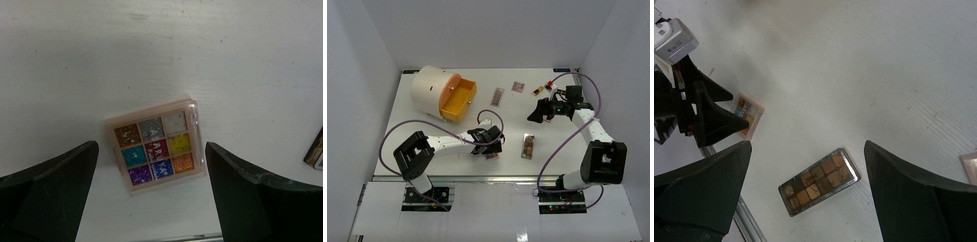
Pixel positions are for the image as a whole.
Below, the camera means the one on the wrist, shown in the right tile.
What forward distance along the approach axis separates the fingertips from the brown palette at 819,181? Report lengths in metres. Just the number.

0.038

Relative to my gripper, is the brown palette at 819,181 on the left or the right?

right

